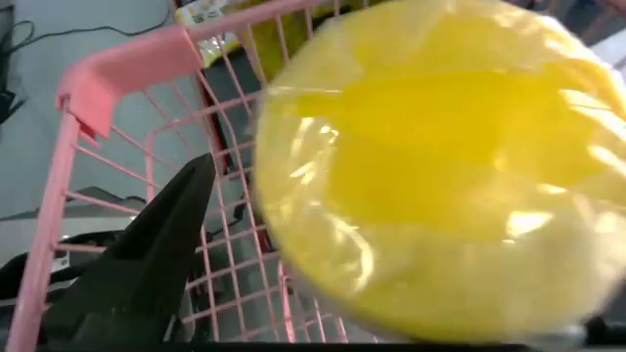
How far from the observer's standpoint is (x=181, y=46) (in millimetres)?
200

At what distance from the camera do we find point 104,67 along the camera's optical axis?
195 millimetres

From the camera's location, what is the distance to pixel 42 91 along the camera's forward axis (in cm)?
125.0

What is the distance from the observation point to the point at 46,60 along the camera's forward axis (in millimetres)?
1308

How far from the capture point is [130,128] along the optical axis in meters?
1.117

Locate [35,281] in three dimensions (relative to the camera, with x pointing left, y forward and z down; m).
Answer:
(0.126, 0.145, 0.047)

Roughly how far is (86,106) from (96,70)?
0.022 m

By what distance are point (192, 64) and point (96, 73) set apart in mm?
57

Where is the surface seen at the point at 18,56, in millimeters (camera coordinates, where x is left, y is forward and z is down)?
(1243, 1342, -512)

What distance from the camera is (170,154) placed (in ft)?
3.407

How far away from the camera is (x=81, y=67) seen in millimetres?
191

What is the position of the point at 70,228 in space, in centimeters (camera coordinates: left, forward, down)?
(51.6, 67.8, 11.0)

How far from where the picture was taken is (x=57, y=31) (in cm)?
135.8

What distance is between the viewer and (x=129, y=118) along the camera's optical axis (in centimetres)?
113.4
